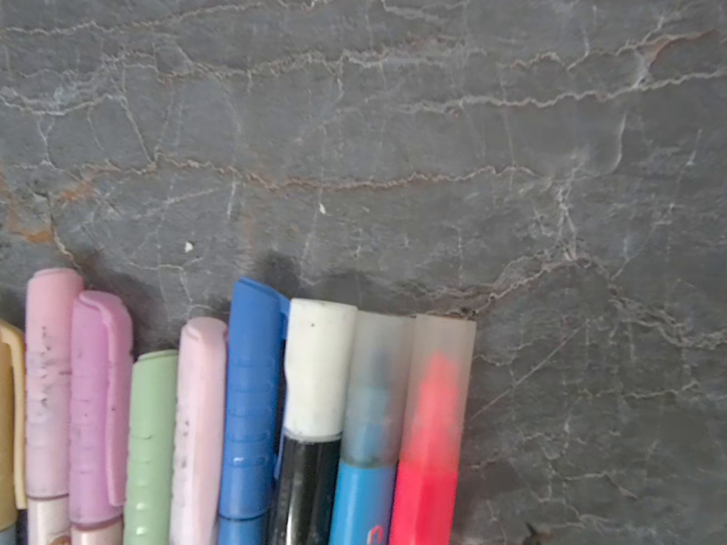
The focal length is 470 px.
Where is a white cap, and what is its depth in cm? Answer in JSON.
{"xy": [319, 341], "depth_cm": 11.8}
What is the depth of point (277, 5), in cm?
13.0
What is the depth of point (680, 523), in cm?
12.0
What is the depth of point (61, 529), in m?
0.131
